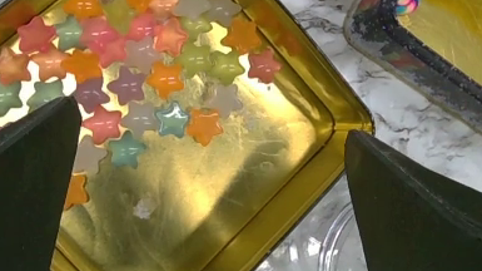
### How deep is the open gold tin located at (237, 240) relative to the fingertips, in the gripper's pointing direction?
Approximately 0.031 m.

### Camera view: the open gold tin located at (237, 240) left or right of the gripper?
Easy: right.

